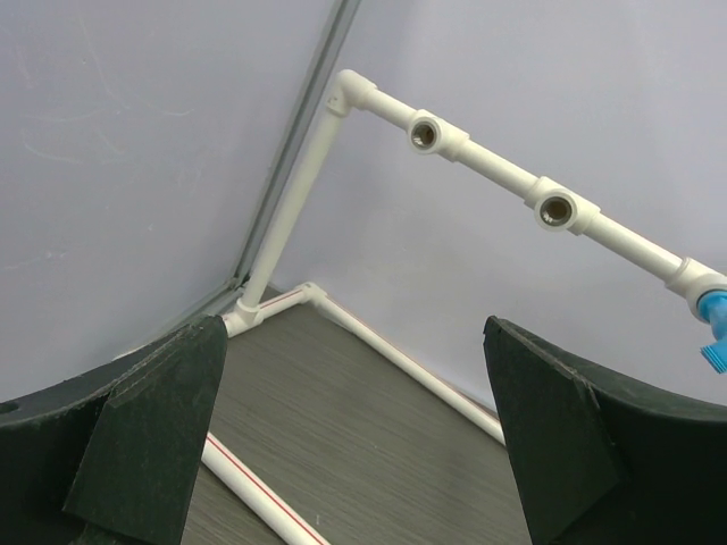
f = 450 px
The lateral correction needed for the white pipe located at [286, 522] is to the left.
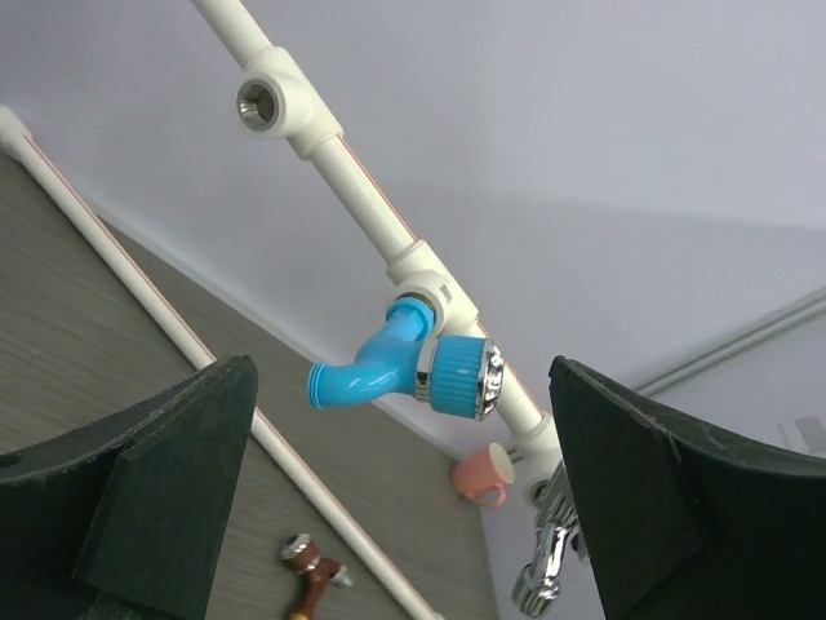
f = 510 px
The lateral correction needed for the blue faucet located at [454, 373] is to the right.
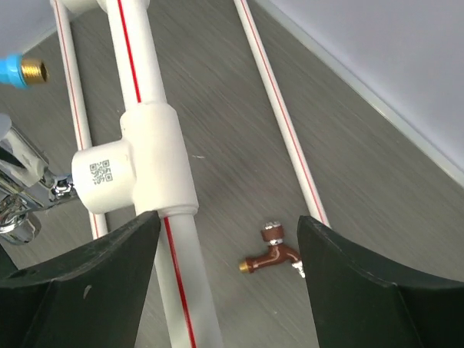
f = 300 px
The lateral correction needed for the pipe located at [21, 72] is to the left.
